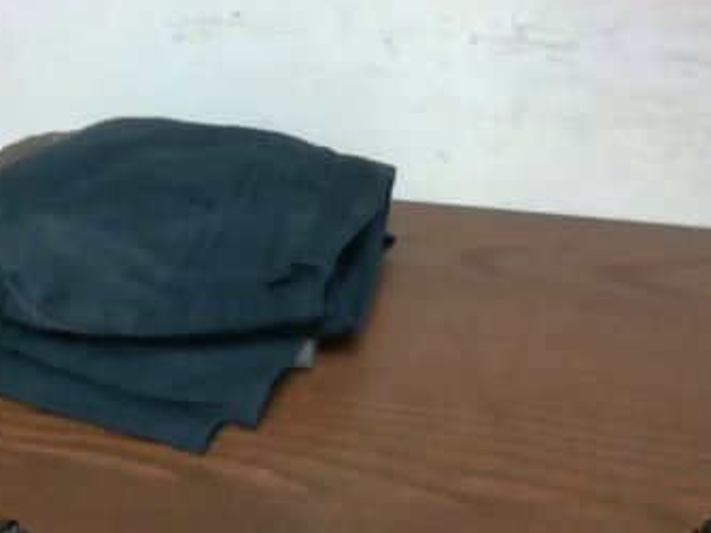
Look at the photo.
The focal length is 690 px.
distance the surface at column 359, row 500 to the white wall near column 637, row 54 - 0.42 m
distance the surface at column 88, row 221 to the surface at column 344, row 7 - 0.27 m
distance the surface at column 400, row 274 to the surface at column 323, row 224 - 0.08 m
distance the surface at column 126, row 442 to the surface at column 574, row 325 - 0.29 m
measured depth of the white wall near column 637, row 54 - 0.55 m
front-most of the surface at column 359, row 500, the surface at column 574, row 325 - the surface at column 359, row 500
